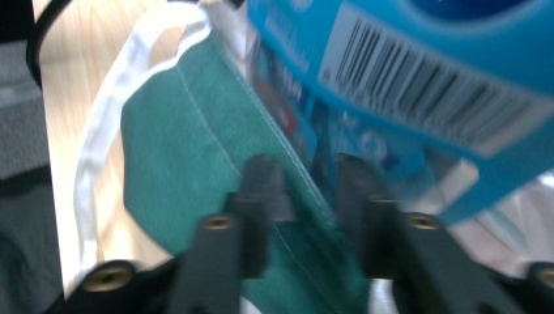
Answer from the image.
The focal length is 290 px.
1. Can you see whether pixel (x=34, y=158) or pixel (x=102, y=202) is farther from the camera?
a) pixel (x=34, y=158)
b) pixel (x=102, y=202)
a) pixel (x=34, y=158)
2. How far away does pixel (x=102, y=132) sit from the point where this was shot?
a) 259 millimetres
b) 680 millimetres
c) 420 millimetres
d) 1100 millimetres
a) 259 millimetres
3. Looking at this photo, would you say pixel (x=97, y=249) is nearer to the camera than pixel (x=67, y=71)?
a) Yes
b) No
a) Yes
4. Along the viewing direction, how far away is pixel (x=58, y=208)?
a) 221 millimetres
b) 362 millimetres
a) 221 millimetres
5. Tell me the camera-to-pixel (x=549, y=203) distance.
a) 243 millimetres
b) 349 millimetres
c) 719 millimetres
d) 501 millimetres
a) 243 millimetres
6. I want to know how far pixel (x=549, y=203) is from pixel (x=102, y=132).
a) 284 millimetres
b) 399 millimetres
b) 399 millimetres
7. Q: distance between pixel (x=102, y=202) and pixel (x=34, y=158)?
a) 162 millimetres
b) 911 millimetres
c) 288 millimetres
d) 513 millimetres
b) 911 millimetres
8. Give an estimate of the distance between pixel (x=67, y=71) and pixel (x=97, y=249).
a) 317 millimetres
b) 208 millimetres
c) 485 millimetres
b) 208 millimetres
